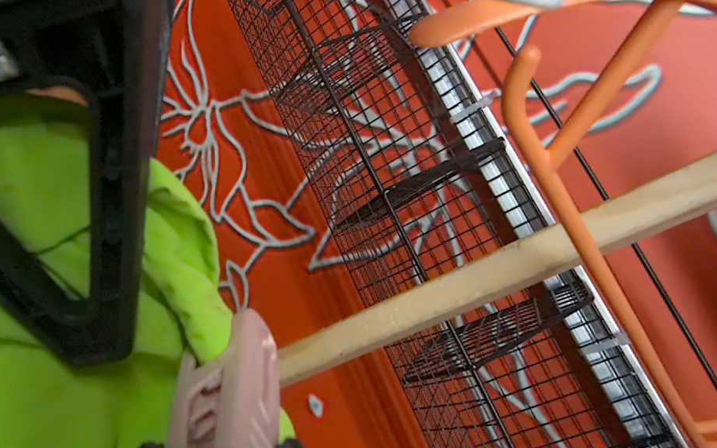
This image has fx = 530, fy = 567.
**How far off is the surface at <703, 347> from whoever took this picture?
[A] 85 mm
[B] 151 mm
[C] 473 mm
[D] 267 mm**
[C] 473 mm

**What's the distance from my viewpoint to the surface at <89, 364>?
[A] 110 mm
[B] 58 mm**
[A] 110 mm

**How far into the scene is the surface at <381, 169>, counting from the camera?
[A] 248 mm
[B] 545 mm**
[B] 545 mm

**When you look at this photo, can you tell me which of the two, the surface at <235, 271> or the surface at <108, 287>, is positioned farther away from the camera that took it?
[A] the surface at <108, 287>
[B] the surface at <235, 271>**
[B] the surface at <235, 271>

